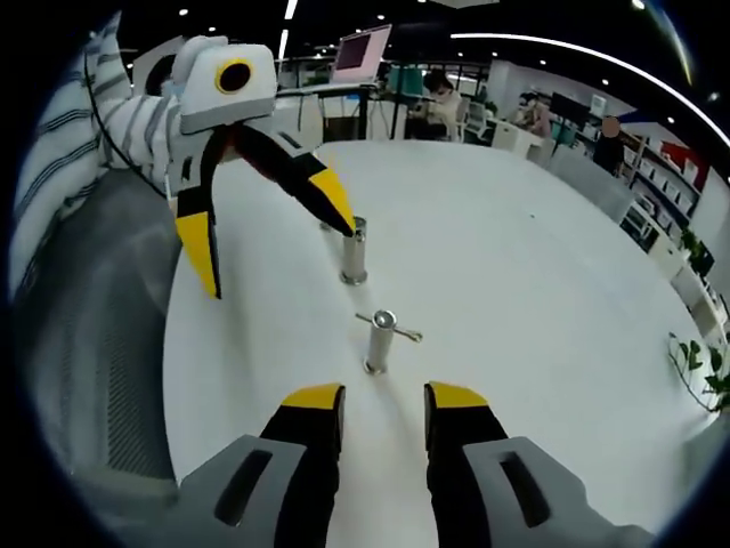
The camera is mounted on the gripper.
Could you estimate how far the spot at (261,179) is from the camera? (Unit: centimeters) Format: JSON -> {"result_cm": 39.8}
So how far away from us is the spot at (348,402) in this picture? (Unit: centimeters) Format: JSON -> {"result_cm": 15.4}
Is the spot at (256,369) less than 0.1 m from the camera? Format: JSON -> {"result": false}
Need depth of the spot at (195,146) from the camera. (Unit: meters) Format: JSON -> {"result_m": 0.113}
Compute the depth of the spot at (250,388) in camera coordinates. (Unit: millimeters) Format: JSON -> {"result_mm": 150}
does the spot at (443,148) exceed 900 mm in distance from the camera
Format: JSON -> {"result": false}
